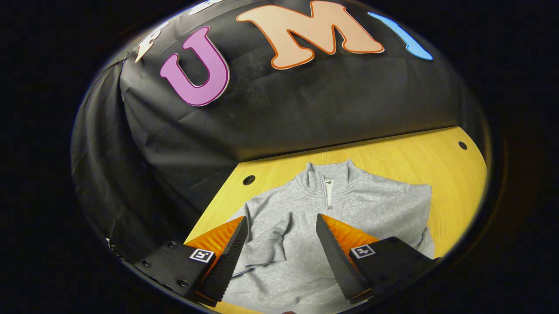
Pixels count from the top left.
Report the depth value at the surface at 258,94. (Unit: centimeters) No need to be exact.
about 38 centimeters
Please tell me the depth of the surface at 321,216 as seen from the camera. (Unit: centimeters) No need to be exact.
about 13 centimeters
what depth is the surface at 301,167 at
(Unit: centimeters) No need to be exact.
about 47 centimeters
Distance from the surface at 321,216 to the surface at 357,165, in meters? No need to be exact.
about 0.31 meters
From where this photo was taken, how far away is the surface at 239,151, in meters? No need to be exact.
about 0.56 meters
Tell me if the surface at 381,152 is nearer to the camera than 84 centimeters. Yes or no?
yes
